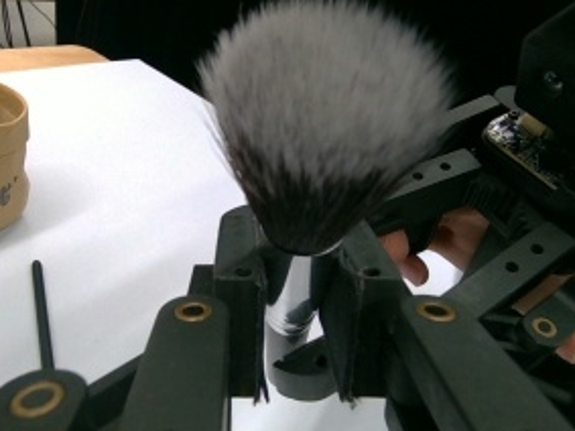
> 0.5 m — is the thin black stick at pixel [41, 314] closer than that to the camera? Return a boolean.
true
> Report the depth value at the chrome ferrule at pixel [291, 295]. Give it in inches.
3.6 in
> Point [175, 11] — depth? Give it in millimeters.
1129 mm
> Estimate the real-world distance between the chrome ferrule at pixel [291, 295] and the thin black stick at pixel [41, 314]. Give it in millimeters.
192 mm
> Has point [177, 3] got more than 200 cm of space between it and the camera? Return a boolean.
false
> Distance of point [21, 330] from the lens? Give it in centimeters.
21.6 cm
